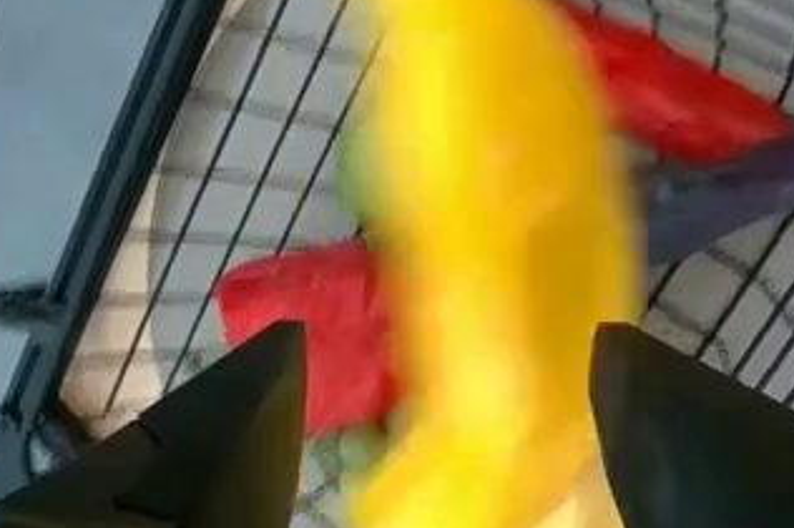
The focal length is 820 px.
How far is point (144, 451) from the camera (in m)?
0.07
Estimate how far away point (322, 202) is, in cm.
38.4
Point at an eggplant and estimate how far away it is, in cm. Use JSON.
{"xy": [714, 199], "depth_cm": 23.9}
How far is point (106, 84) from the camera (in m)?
1.62
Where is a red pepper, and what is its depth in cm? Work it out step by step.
Pixel: (307, 285)
Edges: (291, 252), (329, 431)
Size in pixels = sqrt((329 - 291)^2 + (431 - 252)^2) = 183 px
True size: about 6.8 cm
Distance = focal length * true size / size in pixels = 820 * 6.8 / 183 = 30.5 cm
